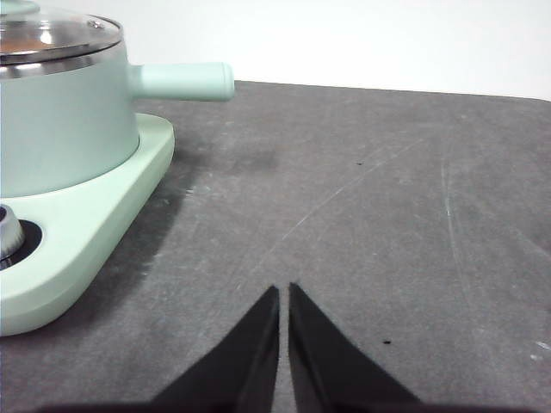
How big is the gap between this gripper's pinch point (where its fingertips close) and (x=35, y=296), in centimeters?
15.5

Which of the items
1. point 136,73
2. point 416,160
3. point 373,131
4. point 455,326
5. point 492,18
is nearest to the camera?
point 455,326

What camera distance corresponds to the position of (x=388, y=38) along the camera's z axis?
2.134 feet

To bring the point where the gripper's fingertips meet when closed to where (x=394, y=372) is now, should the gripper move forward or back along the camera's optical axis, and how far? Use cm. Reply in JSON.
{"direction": "forward", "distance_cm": 10.9}

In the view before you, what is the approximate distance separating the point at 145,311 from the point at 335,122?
1.285 feet

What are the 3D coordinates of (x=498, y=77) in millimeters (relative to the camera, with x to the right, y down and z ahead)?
(371, -221, 671)

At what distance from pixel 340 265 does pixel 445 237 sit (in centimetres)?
10.6

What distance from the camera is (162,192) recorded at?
381 millimetres

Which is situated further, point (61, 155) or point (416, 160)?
point (416, 160)

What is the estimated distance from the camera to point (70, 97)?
254 millimetres

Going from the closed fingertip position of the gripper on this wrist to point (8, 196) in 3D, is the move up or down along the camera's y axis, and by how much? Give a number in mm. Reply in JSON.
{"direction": "up", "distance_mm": 35}

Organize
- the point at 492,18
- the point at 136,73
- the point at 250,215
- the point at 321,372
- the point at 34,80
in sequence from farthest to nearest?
the point at 492,18, the point at 250,215, the point at 136,73, the point at 34,80, the point at 321,372

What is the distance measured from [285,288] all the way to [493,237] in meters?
0.20

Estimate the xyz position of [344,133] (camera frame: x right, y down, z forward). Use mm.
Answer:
(85, -97, 528)

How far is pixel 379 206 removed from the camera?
38.2 centimetres

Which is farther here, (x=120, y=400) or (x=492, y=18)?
(x=492, y=18)

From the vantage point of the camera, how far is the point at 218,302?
27.0cm

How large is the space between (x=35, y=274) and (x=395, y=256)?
25.1 centimetres

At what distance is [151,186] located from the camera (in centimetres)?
33.1

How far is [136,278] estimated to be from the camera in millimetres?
285

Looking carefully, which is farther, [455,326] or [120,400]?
[455,326]

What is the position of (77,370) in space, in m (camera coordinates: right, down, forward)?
(-0.117, 0.095, 0.223)

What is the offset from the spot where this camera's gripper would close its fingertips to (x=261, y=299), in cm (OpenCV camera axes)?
(-0.7, -0.3, -1.3)

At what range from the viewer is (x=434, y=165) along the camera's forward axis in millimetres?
461

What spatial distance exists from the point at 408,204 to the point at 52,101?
31.2cm

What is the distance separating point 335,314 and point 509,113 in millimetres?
542

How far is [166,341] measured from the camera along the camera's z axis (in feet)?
0.79
